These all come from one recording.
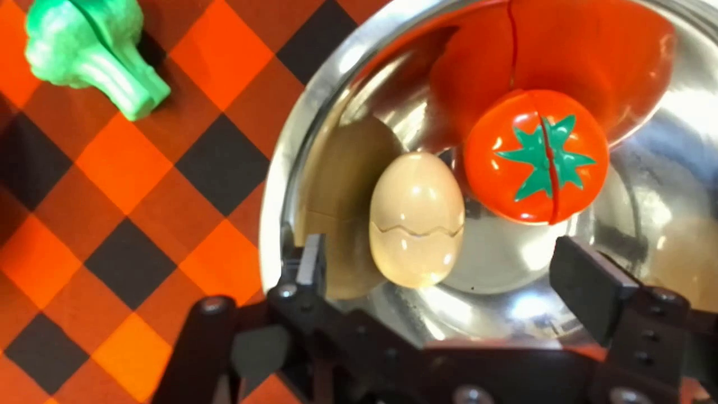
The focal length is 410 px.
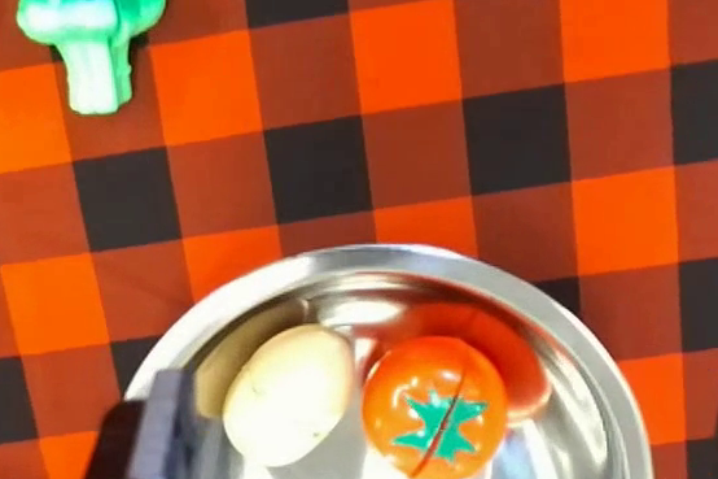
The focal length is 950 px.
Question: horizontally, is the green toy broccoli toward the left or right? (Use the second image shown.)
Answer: Left

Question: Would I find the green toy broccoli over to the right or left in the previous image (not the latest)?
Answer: Left

